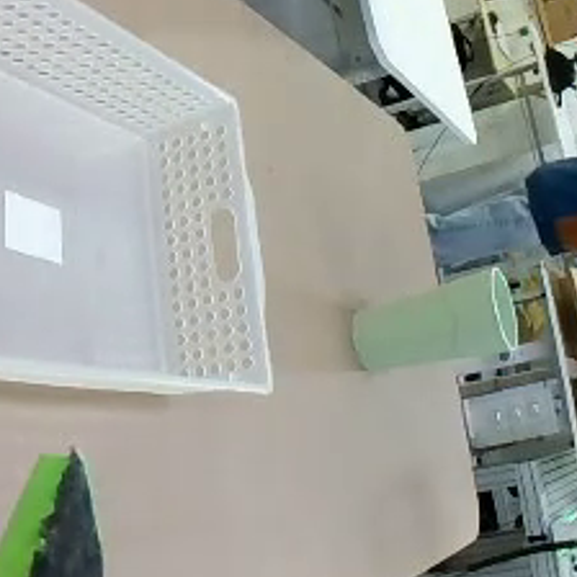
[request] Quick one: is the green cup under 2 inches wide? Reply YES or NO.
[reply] NO.
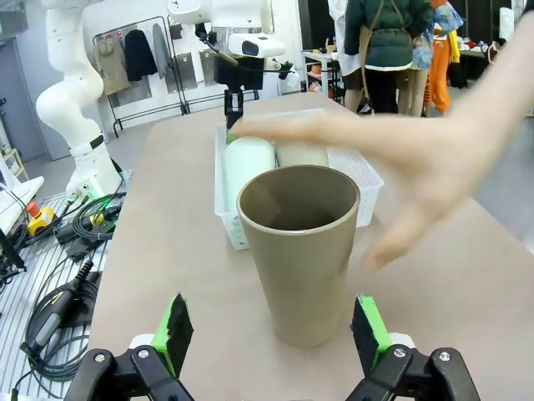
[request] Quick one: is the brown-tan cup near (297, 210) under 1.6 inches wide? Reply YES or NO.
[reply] NO.
